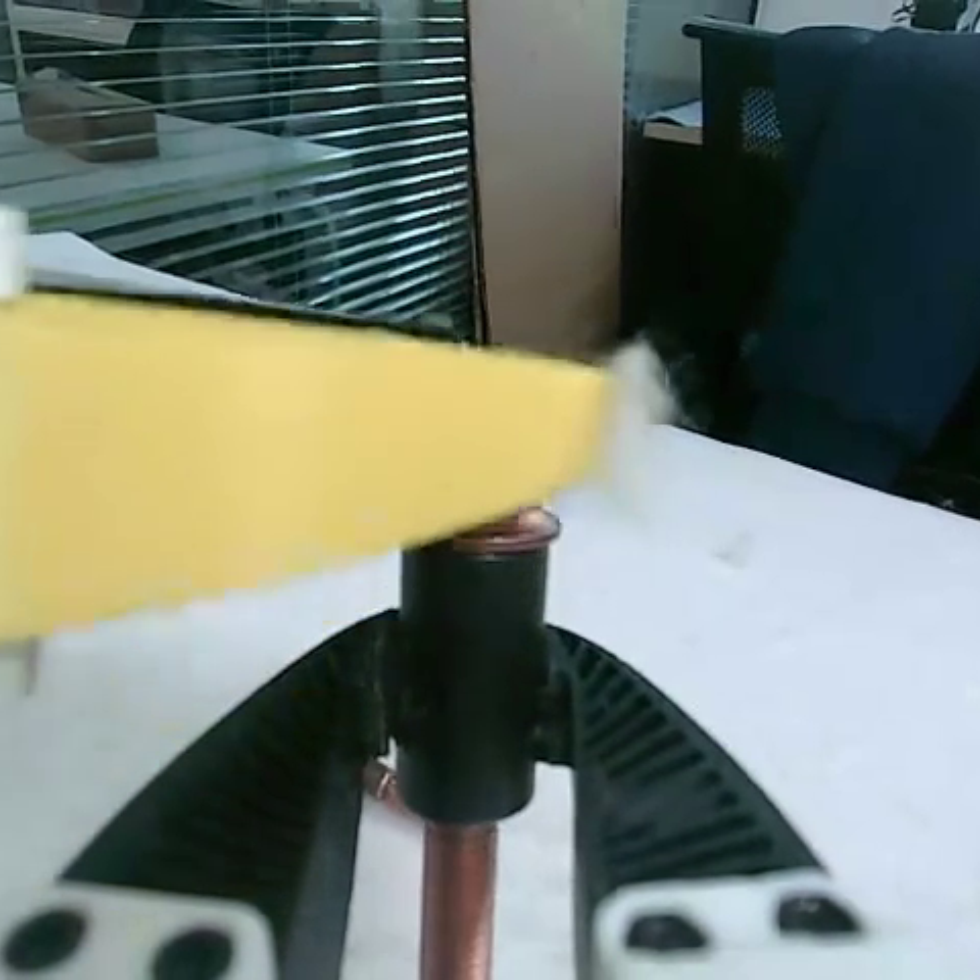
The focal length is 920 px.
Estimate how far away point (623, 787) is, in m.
0.096
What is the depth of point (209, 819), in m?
0.089
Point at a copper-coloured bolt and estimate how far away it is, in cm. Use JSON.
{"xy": [460, 899], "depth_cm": 12.8}
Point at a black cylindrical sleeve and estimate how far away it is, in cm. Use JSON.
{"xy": [470, 615], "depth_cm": 11.8}
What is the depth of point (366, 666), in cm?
11.8
